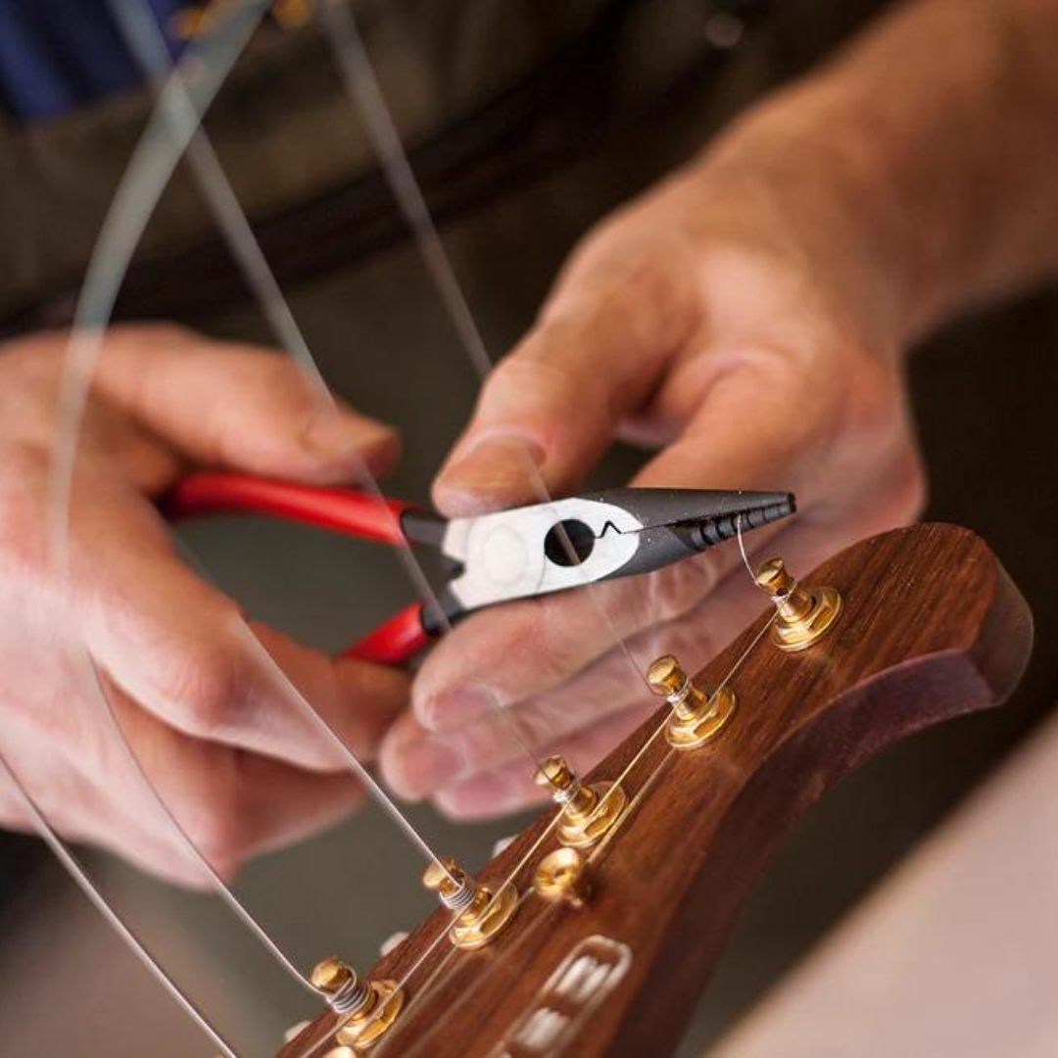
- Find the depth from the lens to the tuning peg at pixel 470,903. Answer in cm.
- Close to 43 cm.
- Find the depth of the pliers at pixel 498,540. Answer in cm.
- Close to 49 cm.
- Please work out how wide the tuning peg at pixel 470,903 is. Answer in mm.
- Approximately 15 mm.
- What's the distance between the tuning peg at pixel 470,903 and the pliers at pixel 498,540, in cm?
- I get 9 cm.
